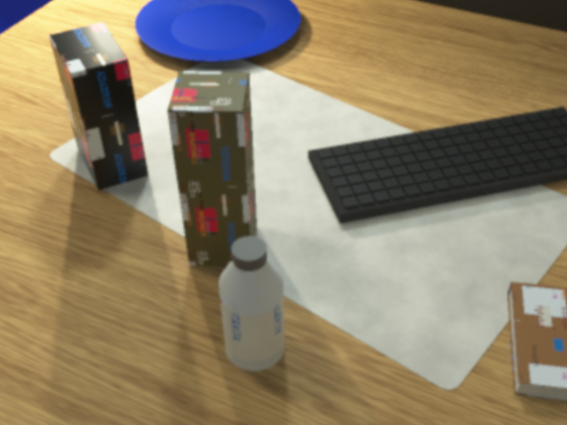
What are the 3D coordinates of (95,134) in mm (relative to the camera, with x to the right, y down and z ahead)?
(-212, -88, 858)

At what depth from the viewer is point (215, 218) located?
0.761m

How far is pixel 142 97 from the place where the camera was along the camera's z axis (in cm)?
106.0

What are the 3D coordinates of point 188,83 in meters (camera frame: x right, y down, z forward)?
(-0.089, -0.120, 0.711)

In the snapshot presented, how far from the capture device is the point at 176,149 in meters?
0.707

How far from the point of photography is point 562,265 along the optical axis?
0.805m

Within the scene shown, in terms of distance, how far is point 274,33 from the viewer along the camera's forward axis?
1169 millimetres

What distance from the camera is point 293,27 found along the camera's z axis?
1.171 m

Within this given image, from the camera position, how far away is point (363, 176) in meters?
0.895

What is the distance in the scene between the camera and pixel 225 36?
1.178m

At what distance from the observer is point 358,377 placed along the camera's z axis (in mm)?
697

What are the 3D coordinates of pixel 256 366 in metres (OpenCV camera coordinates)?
(-0.025, 0.145, 0.699)
